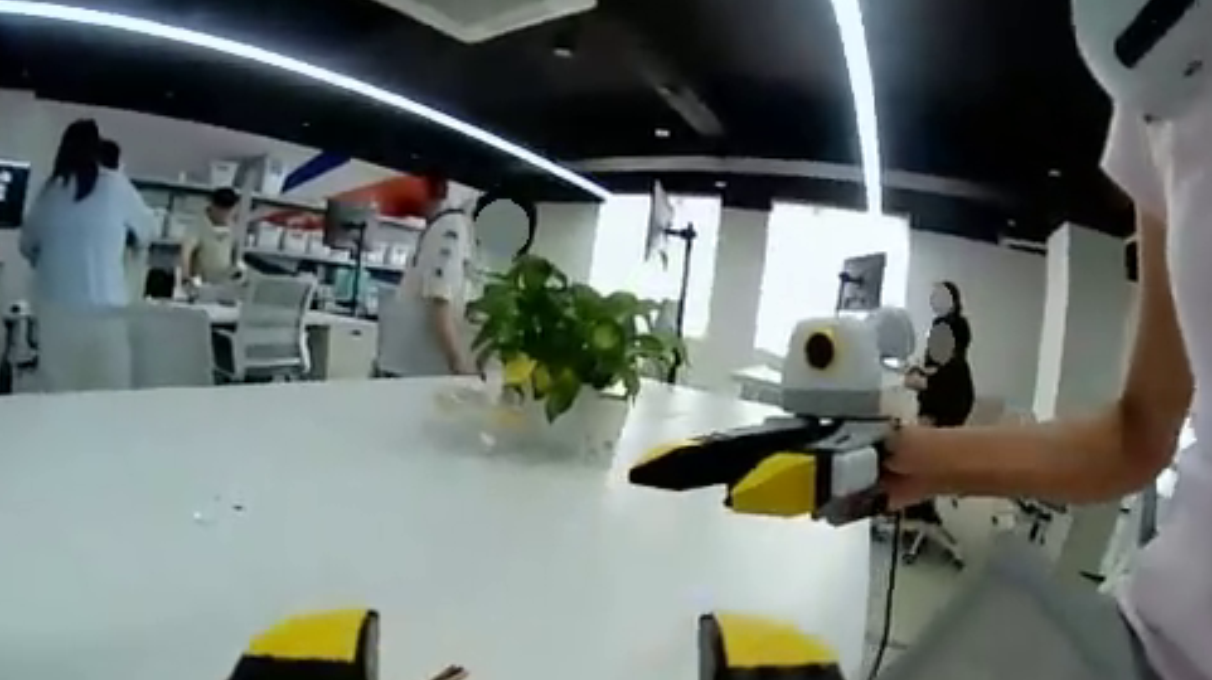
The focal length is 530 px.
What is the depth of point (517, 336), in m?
0.866
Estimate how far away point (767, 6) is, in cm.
244.3
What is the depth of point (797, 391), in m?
0.310
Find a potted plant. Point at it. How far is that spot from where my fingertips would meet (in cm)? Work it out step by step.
Where the fingertips would meet: pixel (538, 573), depth ≈ 12.4 cm
Potted plant: pixel (578, 348), depth ≈ 86.0 cm
Forward = object depth - fingertip depth = 86.0 - 12.4 = 73.6 cm
Right of the fingertips ≈ 5.0 cm
Down from the fingertips ≈ -8.3 cm
Distance = √(forward² + right² + down²) = √(73.6² + 5.0² + (-8.3)²) = 74.2 cm
